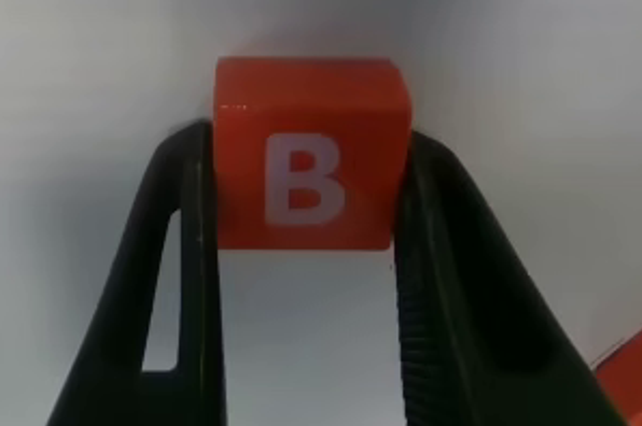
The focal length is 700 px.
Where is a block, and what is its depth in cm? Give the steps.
Pixel: (311, 115)
Edge pixels: (214, 153), (406, 153)
Apparent size = 406 - 214 = 192 px
Physical size ≈ 3.0 cm
Depth = focal length × physical size / apparent size = 700 × 3.0 / 192 = 10.9 cm
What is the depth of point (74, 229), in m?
0.137
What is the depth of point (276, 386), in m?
0.165
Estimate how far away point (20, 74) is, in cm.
11.8
